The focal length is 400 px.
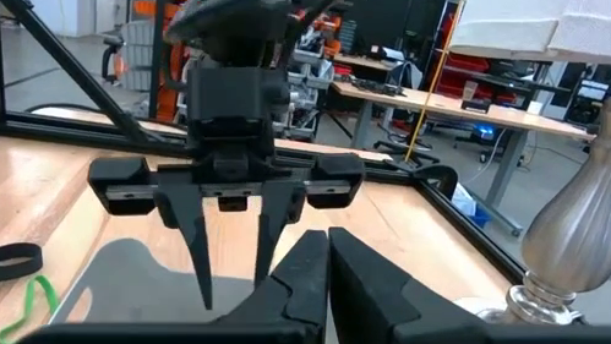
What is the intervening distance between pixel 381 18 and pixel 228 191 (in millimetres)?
3838

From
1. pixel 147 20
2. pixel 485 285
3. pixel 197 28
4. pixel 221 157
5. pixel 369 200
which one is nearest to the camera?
pixel 197 28

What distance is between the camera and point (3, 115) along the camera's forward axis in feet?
1.88

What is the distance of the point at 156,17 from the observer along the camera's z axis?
216.0 cm

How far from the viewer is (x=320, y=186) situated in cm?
28.2

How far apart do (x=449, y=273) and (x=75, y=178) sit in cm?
49.4

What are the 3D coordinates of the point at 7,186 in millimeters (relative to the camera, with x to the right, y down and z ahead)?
(-355, 17, 452)

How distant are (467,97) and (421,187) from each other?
2.31 m

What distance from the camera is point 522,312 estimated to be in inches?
12.39

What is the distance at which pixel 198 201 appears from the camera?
246 millimetres

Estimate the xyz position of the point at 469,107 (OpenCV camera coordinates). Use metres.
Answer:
(1.055, -0.418, 2.591)

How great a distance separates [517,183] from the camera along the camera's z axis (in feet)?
12.55

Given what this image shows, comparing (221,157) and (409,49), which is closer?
(221,157)

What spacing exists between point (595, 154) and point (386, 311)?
0.29m

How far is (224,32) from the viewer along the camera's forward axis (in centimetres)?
22.7

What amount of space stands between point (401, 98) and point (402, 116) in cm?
149.4

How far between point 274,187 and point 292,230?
0.838ft

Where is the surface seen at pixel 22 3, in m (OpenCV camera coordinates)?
(-0.387, -0.232, 0.520)

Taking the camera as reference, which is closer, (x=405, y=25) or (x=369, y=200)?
(x=369, y=200)

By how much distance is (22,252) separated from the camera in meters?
0.35

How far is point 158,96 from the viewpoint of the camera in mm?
2328

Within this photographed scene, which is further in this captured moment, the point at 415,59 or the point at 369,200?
the point at 415,59

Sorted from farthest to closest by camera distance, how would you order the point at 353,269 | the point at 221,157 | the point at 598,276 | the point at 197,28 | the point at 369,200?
the point at 369,200
the point at 598,276
the point at 221,157
the point at 197,28
the point at 353,269
